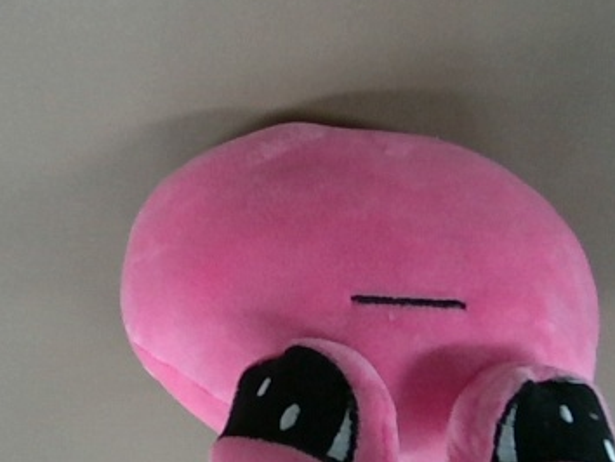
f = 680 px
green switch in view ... No
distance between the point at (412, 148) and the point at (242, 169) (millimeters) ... 62
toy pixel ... (360, 270)
